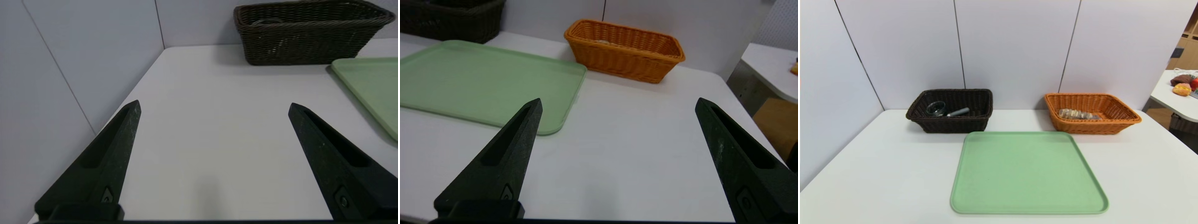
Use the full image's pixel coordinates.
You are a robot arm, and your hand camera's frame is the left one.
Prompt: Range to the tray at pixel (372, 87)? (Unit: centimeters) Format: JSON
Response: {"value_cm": 35.3}

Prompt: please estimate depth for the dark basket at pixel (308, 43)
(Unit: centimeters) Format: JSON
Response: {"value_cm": 41.2}

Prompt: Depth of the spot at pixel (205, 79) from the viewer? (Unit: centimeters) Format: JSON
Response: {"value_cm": 44.3}

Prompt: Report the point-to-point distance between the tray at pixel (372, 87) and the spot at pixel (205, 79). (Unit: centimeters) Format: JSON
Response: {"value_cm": 31.1}

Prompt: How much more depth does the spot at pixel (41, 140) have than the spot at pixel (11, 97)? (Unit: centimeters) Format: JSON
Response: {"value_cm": 3.6}

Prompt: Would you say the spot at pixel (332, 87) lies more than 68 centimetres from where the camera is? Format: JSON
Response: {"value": false}

